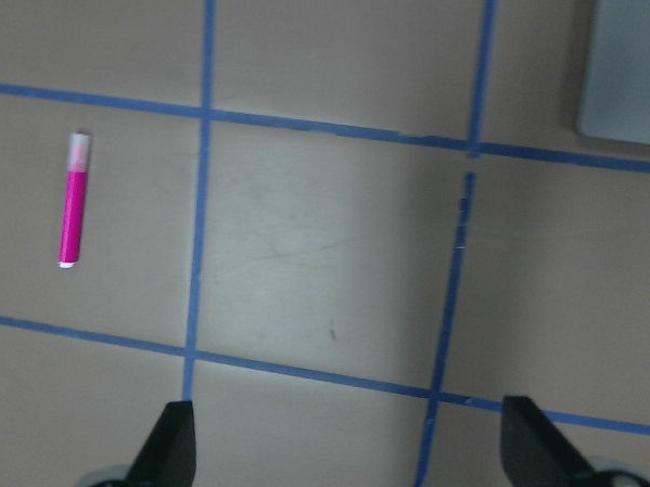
From the end effector fingertips to the pen at (x=79, y=144) it is 41.3cm.
